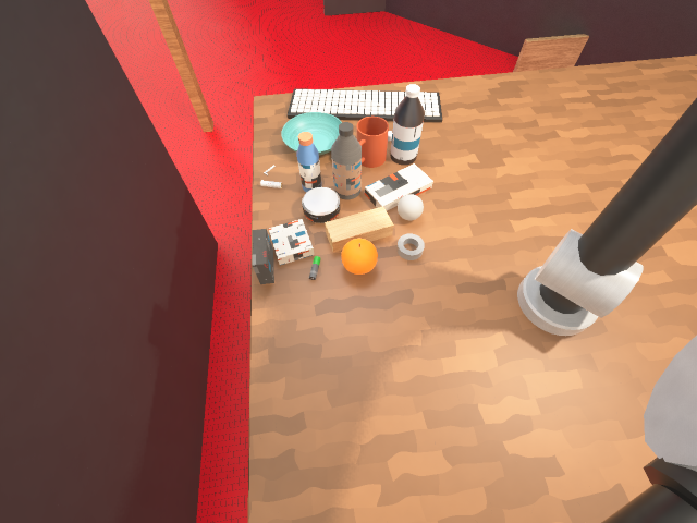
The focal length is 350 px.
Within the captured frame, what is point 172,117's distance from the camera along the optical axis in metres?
2.186

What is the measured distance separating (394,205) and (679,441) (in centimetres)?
67.8

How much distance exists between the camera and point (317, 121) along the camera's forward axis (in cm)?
96.5

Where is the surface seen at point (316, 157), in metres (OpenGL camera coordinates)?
(-0.070, 0.226, -0.772)

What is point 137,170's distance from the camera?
3.224 feet

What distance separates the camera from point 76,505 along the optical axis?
62.1 cm

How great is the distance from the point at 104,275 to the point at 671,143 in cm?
99.8

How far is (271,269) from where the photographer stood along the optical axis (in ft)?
2.295

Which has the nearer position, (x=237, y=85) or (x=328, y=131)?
(x=328, y=131)

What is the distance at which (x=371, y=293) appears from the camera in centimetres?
69.7

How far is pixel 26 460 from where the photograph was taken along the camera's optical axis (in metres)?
0.536

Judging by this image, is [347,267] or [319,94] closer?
[347,267]

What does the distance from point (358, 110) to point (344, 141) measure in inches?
13.22

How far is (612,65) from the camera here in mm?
1136

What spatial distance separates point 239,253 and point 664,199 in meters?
1.476

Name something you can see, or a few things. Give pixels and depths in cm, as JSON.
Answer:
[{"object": "box", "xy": [263, 256], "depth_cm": 66.0}, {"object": "bowl", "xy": [314, 124], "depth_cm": 96.7}, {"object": "bottle", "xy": [308, 162], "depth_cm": 77.1}]

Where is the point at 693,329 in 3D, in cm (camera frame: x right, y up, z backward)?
(62.8, -12.4, -64.7)

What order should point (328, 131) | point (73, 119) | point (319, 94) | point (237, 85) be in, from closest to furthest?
point (73, 119)
point (328, 131)
point (319, 94)
point (237, 85)
